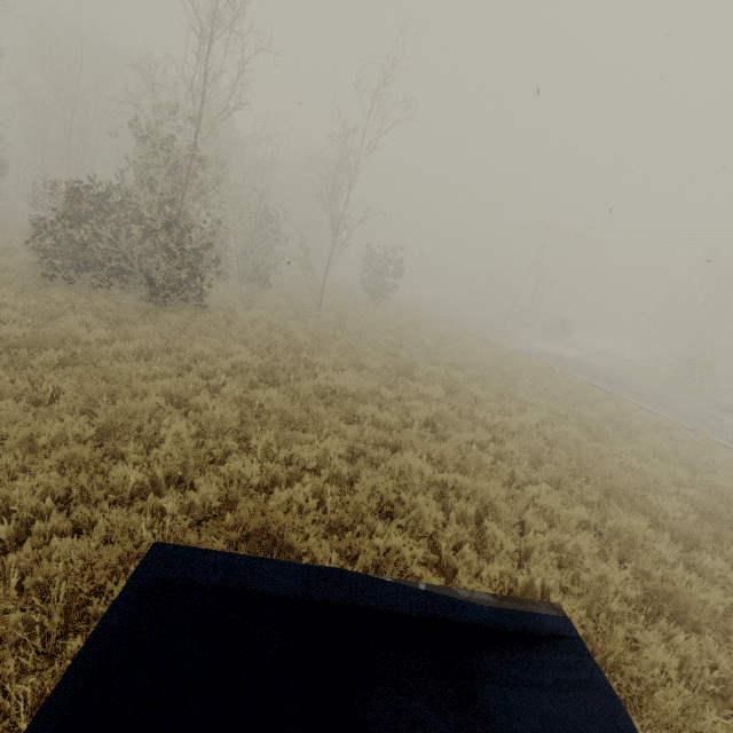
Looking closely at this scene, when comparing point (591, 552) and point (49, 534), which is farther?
point (591, 552)

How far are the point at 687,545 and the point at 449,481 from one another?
4219 millimetres

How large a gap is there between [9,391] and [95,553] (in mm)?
4329

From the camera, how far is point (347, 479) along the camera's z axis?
5875 millimetres

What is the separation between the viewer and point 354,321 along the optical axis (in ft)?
60.3

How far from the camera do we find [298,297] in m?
22.9

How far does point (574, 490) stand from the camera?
23.3ft

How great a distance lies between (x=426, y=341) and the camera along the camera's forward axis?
1858 cm

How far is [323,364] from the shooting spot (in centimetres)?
1047

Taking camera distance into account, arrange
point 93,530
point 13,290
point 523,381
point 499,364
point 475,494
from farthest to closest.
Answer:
1. point 499,364
2. point 523,381
3. point 13,290
4. point 475,494
5. point 93,530

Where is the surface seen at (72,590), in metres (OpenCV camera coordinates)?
(-2.48, 1.89, 3.10)

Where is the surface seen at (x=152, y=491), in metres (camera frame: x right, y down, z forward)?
(-2.83, 1.66, 4.85)

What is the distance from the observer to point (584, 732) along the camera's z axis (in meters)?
1.95

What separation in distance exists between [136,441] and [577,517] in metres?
7.11

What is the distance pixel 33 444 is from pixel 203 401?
2291 millimetres

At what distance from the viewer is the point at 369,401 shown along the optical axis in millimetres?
8633

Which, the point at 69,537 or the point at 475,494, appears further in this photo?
the point at 475,494

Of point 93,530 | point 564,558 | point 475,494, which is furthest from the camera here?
point 475,494

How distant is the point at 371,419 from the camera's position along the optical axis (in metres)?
7.71

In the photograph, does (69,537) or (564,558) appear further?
(564,558)
